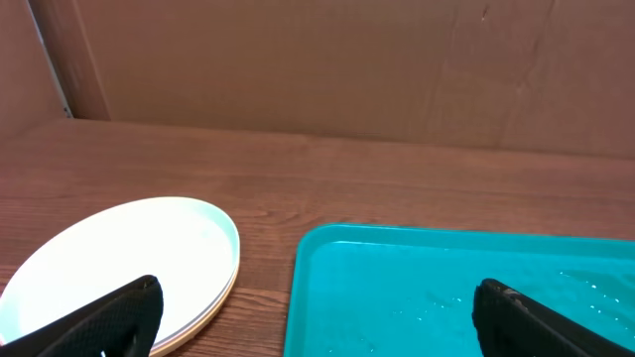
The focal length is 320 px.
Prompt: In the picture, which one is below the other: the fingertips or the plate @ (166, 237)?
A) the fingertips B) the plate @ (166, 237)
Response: A

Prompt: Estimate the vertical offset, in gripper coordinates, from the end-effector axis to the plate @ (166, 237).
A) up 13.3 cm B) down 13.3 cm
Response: B

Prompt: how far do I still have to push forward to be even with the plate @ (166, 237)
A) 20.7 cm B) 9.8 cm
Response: A

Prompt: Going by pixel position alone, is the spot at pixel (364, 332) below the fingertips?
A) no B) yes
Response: B

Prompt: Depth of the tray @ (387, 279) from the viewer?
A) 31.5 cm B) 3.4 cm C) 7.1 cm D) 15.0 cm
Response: A

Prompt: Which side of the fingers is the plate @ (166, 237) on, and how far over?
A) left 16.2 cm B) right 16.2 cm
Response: A

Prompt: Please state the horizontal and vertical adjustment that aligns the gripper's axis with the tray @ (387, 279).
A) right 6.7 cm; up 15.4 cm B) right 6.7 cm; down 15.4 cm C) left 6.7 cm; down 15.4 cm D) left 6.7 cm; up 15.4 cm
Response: B

